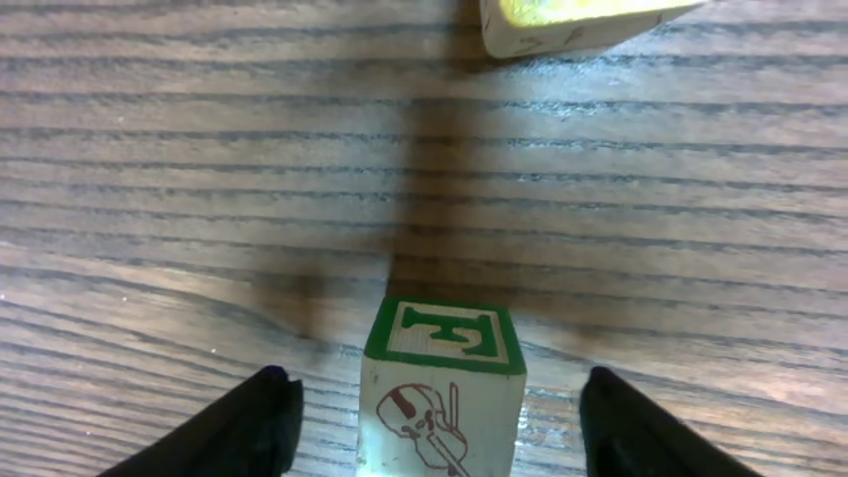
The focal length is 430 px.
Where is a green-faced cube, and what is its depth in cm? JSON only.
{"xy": [443, 362], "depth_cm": 7.8}
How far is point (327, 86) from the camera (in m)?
0.093
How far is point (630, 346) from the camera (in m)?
0.105
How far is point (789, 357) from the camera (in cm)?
10.3
